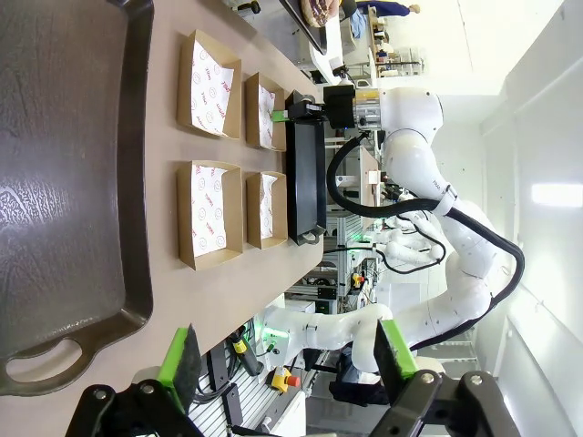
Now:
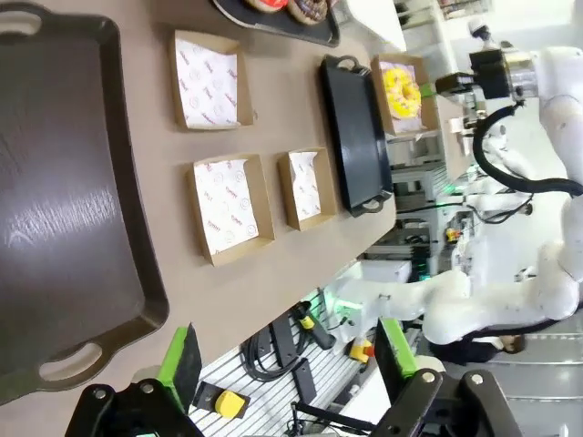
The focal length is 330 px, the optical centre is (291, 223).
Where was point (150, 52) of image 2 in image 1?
[168, 42]
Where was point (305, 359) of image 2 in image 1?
[234, 384]
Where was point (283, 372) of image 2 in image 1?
[215, 396]
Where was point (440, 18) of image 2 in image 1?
[374, 75]
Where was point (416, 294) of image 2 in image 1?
[342, 325]
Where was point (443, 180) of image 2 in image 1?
[353, 228]
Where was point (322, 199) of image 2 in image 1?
[276, 224]
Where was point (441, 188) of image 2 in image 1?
[351, 235]
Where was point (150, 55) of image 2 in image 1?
[167, 45]
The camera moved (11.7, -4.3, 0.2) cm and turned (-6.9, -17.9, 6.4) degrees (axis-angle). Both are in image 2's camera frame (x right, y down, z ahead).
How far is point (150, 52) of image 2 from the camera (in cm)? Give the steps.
In image 1: (168, 42)
Lens distortion: too large to triangulate
Estimated depth ≈ 38.1 cm
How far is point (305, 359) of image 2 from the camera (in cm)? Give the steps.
In image 1: (234, 384)
Lens distortion: too large to triangulate
Estimated depth ≈ 86.5 cm
